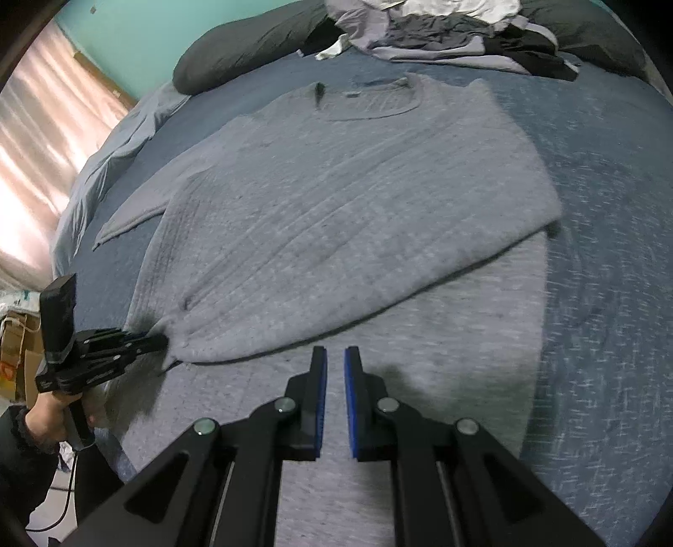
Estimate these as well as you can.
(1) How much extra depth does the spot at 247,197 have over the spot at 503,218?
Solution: 12.6 cm
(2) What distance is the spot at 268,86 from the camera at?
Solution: 48.5 cm
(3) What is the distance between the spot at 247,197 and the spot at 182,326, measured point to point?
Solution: 16.8 cm
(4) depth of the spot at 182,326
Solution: 24.8 cm
